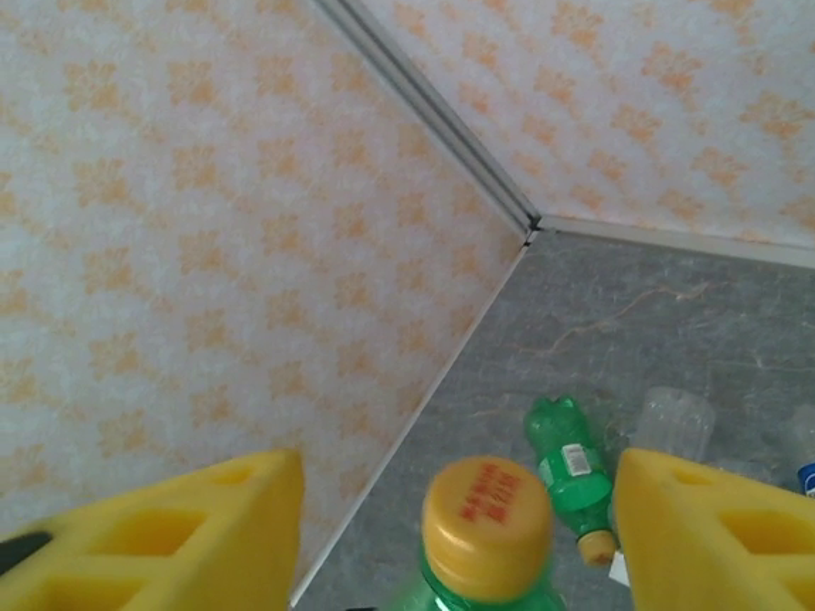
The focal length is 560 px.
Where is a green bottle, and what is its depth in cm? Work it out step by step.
Location: (571, 469)
Opposite edges: (543, 398), (609, 561)
Apparent span = √((609 - 543)² + (561 - 398)²) = 176 px
Real span ≈ 15.9 cm
Depth = focal length × real span / apparent span = 560 × 15.9 / 176 = 50.6 cm
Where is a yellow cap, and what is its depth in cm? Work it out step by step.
Location: (486, 511)
Opposite edges: (423, 530), (552, 530)
Apparent span = 552 - 423 = 129 px
Real span ≈ 3.1 cm
Depth = focal length × real span / apparent span = 560 × 3.1 / 129 = 13.5 cm
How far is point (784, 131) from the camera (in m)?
0.46
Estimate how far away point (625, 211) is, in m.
0.72
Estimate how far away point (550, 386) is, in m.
0.64
